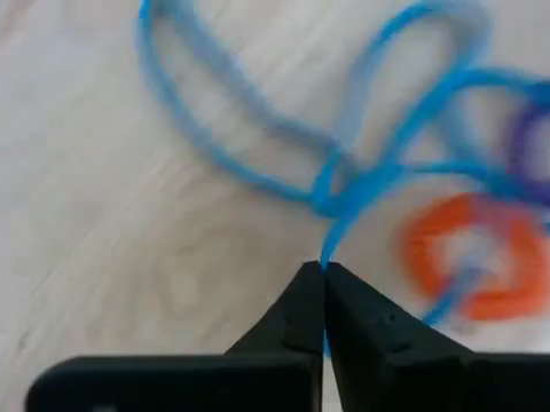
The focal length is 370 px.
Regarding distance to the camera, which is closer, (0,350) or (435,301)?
(0,350)

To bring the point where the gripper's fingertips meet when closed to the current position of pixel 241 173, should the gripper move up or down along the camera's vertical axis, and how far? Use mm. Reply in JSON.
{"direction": "up", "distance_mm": 30}

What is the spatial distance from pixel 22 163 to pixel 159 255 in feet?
0.15

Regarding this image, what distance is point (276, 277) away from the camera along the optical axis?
119 mm

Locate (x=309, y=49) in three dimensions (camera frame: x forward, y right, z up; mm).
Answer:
(115, 11, 49)

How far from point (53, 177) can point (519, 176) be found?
0.15 meters

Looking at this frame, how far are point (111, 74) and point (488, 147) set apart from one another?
0.12 m

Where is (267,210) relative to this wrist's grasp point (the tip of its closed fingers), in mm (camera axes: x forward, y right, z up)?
(8, -16, 19)

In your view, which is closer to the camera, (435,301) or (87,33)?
(87,33)

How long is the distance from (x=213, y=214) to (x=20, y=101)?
61 mm

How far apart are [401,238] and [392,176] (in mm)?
21

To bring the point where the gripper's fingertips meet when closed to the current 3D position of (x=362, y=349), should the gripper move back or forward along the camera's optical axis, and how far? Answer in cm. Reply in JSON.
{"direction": "back", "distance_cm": 4.2}

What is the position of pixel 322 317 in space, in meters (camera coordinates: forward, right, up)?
(0.071, 0.009, -0.022)

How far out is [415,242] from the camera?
125 mm

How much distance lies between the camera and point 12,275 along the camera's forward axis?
4.19 inches

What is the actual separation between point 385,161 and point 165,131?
0.07m

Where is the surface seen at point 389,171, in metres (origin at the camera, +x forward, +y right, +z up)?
(0.121, 0.038, 0.012)

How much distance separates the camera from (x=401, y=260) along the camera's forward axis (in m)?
0.12

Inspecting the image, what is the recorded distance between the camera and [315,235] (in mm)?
120

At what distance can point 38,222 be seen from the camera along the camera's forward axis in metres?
0.11

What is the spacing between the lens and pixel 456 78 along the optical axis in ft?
0.40

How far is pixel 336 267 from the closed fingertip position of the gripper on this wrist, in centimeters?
0.9

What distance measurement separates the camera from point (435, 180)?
0.12 metres

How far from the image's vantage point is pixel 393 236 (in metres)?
0.12
